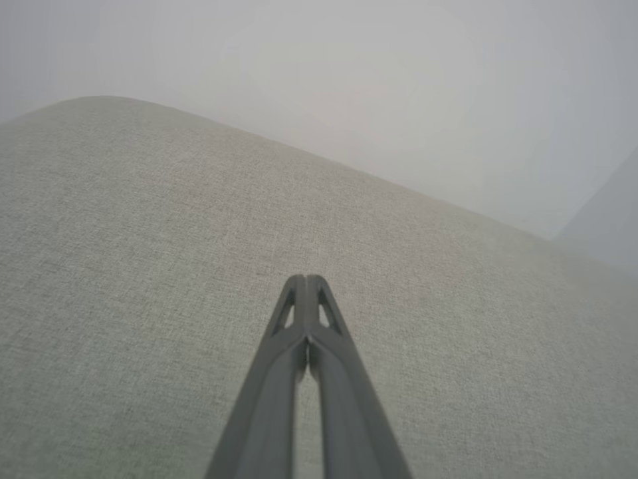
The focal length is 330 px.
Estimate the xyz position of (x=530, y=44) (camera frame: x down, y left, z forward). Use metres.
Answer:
(-0.349, -0.378, 0.587)

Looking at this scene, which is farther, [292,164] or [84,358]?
[292,164]

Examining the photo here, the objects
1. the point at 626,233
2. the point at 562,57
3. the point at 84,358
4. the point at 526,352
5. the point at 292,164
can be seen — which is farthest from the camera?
the point at 626,233

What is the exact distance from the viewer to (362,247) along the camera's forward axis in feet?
1.017

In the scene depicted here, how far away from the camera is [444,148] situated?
0.695 m

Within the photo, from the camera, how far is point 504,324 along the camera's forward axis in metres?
0.290

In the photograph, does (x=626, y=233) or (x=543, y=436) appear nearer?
(x=543, y=436)

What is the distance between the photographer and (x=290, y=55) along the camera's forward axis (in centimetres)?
61.2

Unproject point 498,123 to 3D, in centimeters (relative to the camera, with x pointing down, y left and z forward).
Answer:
(-23.4, -36.2, 66.4)

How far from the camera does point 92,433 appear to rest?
0.476 feet

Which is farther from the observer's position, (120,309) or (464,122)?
(464,122)

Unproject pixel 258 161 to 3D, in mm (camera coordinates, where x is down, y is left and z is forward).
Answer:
(-94, 72, 394)

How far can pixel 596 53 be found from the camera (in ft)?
1.925

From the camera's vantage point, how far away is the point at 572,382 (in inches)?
10.43

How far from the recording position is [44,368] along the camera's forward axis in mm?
157

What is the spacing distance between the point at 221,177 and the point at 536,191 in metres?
0.718

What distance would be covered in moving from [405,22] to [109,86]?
1.909ft

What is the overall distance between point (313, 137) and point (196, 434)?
24.45 inches

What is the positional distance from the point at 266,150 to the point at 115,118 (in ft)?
0.608

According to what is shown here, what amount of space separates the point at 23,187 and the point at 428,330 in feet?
1.113

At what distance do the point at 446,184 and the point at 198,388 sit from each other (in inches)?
27.44

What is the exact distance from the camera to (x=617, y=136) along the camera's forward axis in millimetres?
666

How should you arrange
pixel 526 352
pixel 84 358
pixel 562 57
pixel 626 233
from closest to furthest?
pixel 84 358 < pixel 526 352 < pixel 562 57 < pixel 626 233
